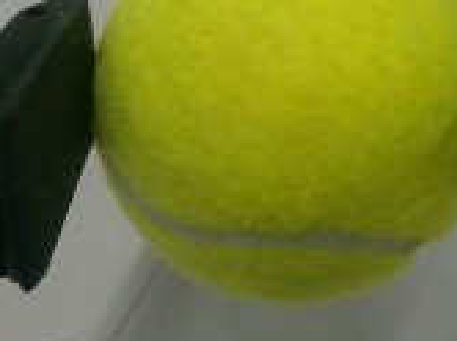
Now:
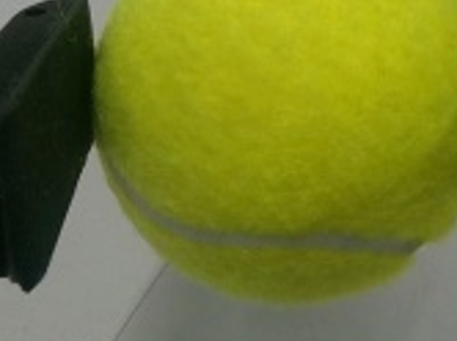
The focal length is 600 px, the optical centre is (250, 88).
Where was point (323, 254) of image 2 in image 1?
on the gripper
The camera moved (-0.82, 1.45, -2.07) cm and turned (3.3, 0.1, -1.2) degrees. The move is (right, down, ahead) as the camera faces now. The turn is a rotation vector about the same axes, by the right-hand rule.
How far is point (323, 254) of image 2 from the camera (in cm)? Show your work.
Match in image 1: it moves with the camera, so can't triangulate
Depth by eye ≈ 7.3 cm
